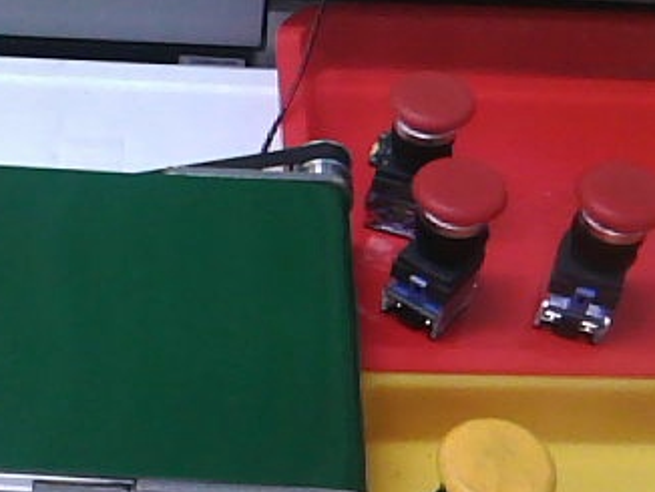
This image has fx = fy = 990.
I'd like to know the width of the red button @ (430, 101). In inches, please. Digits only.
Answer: 1.4
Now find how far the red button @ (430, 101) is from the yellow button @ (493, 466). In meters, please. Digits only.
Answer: 0.186
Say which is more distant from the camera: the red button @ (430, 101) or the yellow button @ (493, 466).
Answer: red button
